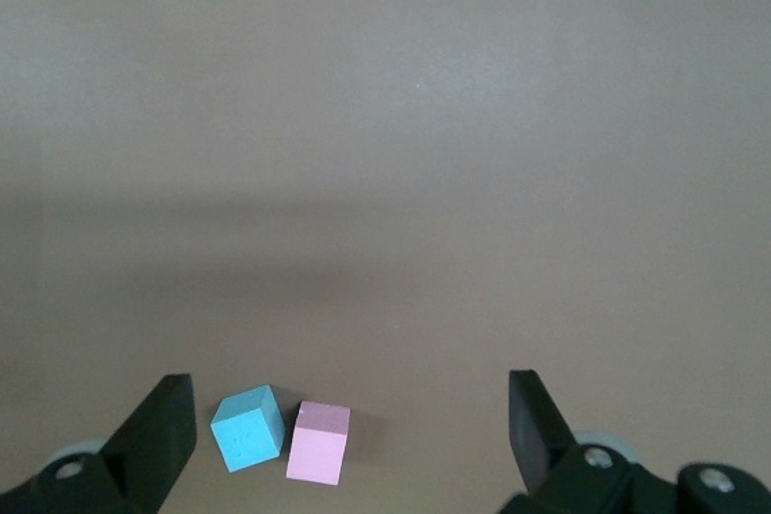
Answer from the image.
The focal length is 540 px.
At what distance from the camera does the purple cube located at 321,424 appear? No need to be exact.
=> About 24 in.
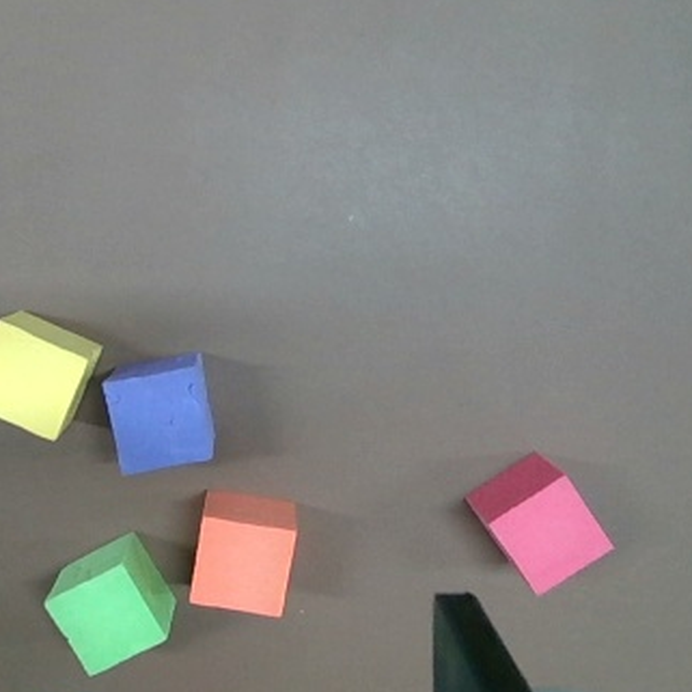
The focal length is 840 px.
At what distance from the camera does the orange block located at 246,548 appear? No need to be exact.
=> About 21 in.
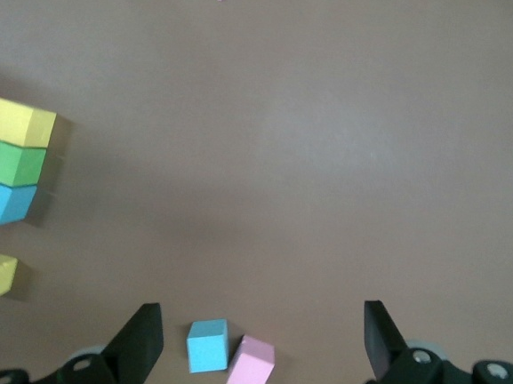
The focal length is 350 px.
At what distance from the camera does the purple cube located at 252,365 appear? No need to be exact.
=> About 22 in.
